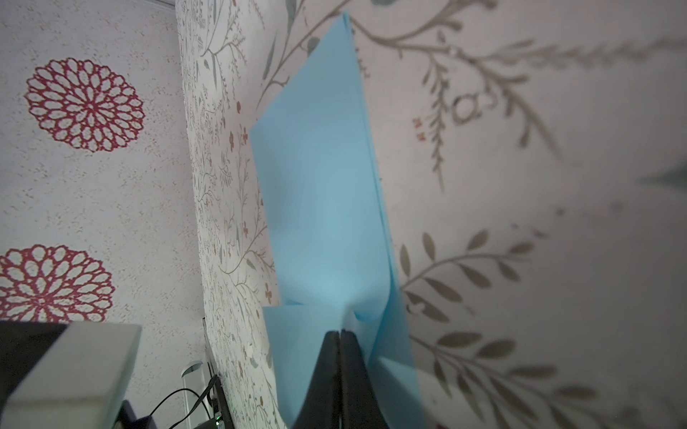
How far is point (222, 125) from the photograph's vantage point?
0.251 m

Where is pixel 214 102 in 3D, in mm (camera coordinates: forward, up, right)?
(275, 113, -146)

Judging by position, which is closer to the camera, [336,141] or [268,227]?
[336,141]

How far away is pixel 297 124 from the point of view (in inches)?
4.63

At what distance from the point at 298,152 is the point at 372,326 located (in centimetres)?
8.1

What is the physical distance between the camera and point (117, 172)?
52.3 centimetres

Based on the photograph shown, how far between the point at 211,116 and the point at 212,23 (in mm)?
90

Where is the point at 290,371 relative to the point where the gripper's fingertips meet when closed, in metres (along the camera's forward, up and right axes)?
(0.055, -0.045, -0.031)

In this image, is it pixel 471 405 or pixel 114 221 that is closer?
pixel 471 405

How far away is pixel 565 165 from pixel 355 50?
0.067 m

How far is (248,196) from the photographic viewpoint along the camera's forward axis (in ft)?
0.647

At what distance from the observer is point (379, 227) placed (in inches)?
3.11

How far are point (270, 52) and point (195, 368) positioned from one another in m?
0.678

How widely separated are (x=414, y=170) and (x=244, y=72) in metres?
0.166

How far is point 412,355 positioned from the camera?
73 millimetres

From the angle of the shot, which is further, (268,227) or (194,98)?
(194,98)

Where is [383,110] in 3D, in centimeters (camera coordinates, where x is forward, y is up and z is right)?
(7.3, 2.8, 1.2)

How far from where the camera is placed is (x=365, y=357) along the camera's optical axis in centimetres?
9.0

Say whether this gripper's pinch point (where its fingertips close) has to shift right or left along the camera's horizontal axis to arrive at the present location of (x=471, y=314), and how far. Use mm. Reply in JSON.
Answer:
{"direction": "right", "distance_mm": 32}

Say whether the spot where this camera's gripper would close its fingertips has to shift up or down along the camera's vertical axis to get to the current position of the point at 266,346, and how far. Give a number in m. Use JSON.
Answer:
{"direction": "down", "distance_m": 0.055}

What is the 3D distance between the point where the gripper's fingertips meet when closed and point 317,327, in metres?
0.027

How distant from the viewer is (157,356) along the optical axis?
0.593m

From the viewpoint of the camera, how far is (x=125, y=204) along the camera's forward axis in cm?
53.5

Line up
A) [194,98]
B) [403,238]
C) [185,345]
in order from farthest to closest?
1. [185,345]
2. [194,98]
3. [403,238]

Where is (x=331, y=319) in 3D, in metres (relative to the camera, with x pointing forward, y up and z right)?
(0.108, -0.047, -0.005)

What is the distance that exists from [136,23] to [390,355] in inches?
30.31

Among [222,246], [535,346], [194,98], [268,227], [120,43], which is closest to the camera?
[535,346]
